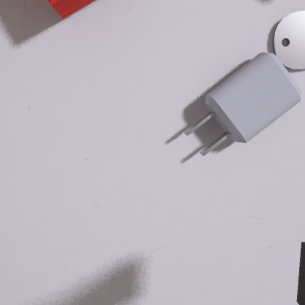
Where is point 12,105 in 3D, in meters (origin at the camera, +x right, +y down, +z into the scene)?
(-0.071, -0.024, 0.187)

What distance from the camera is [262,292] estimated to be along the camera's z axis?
8.23 inches

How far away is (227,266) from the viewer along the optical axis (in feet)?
0.67

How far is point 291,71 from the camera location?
0.19 m

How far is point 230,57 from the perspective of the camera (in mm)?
190

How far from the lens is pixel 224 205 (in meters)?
0.20

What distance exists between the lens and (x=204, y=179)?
0.20 metres

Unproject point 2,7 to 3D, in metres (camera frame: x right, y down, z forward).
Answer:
(-0.073, -0.070, 0.180)

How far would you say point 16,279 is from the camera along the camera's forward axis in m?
0.20

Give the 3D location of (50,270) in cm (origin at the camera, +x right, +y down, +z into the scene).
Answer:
(-5.5, 6.4, 20.0)

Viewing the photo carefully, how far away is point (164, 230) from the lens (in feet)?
0.66

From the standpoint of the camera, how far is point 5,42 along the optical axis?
182mm
